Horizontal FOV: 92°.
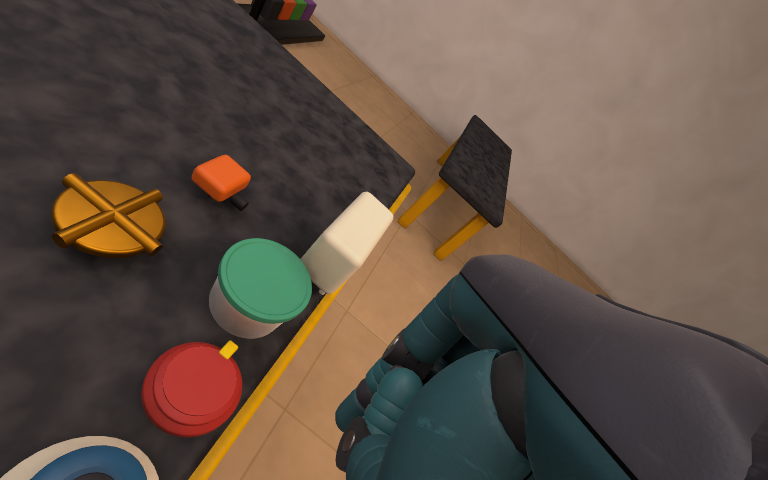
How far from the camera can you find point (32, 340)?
1.015ft

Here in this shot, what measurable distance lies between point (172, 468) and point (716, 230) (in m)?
4.399

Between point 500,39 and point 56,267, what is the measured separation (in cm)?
356.8

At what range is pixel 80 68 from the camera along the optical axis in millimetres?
505

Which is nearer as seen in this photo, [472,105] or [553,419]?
[553,419]

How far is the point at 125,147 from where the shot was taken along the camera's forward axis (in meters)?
0.475

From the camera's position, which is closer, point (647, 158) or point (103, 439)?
point (103, 439)

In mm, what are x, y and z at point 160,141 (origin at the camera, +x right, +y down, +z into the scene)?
(-307, -135, 515)

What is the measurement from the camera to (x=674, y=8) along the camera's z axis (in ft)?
9.022

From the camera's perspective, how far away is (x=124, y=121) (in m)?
0.498

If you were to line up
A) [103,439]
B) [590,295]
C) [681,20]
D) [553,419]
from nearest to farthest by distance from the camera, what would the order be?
[553,419] → [590,295] → [103,439] → [681,20]

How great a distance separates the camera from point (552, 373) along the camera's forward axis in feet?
0.216

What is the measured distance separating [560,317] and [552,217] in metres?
4.063

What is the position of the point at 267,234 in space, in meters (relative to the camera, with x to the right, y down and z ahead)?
(-0.166, -0.008, 0.533)

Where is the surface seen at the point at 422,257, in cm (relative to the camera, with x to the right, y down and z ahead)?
(22.8, 10.3, 221.5)

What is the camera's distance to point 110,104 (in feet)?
1.641

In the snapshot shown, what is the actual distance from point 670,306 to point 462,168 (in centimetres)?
321.4

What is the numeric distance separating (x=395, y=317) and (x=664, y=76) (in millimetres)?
2971

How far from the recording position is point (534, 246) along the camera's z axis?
3492mm

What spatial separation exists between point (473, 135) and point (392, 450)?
9.041ft

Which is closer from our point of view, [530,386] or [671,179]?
[530,386]

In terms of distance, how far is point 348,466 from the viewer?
11.5 cm

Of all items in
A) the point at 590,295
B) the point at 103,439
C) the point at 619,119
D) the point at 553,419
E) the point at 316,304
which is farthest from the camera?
the point at 619,119
